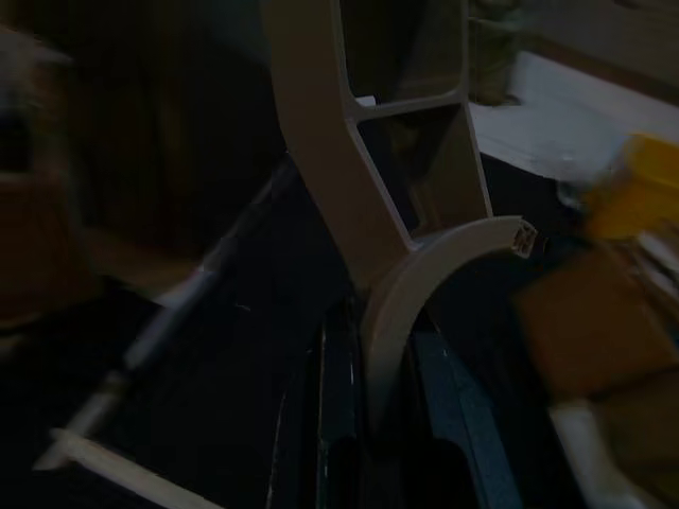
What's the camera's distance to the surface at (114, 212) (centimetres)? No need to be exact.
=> 90 cm
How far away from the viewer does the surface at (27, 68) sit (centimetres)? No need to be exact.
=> 39 cm
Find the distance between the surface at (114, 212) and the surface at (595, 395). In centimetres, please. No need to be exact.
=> 98 cm
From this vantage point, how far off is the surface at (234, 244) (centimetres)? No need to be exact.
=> 98 cm
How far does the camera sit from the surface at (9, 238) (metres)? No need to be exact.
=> 0.35 m
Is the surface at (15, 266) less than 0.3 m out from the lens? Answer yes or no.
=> No
